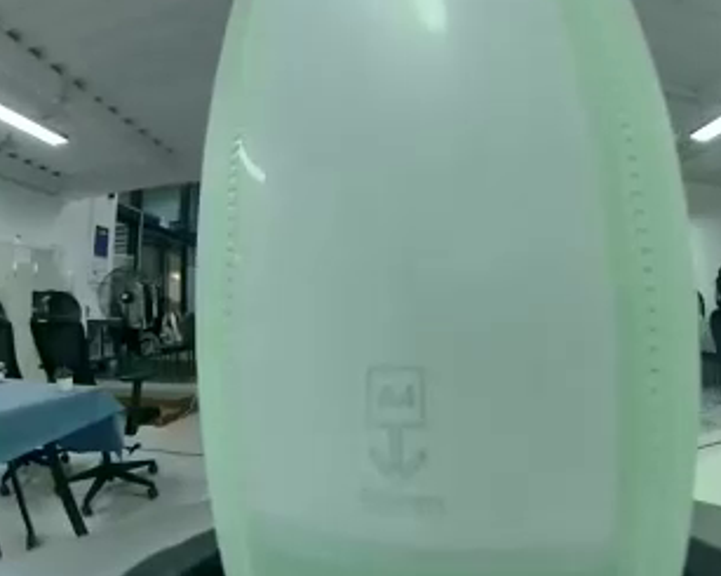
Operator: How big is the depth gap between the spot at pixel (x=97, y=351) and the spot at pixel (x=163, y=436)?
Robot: 1.76 m
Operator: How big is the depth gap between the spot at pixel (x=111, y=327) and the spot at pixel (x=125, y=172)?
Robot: 0.96 m
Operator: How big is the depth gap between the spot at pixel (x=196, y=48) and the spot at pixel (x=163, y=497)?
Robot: 0.46 m
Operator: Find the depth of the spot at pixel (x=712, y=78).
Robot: 1.80 m
